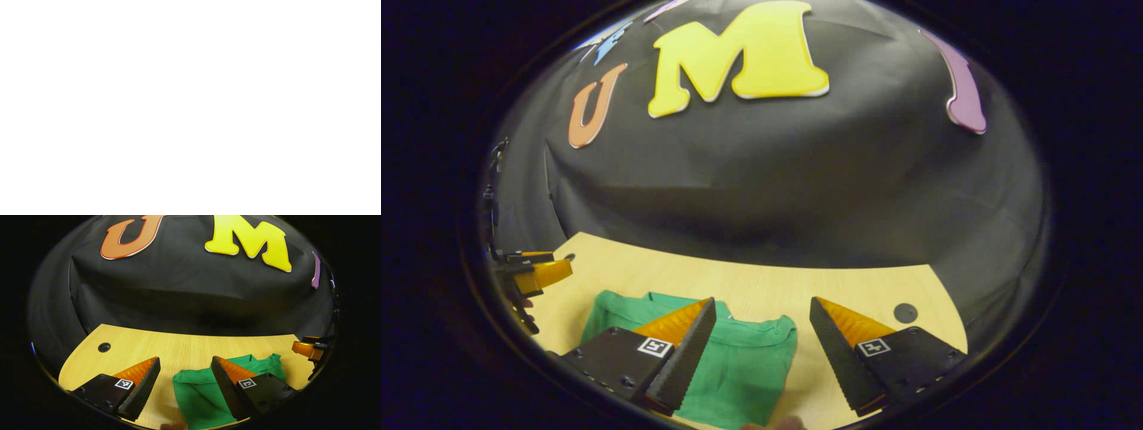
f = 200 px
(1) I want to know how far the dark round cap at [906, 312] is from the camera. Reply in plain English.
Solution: Approximately 21.7 centimetres.
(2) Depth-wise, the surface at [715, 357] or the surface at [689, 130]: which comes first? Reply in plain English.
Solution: Pretty sure it's the surface at [715, 357].
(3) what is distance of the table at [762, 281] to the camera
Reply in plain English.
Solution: The table at [762, 281] sits about 32.4 centimetres away.
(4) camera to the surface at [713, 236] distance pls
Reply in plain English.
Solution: It's 38.9 centimetres away.
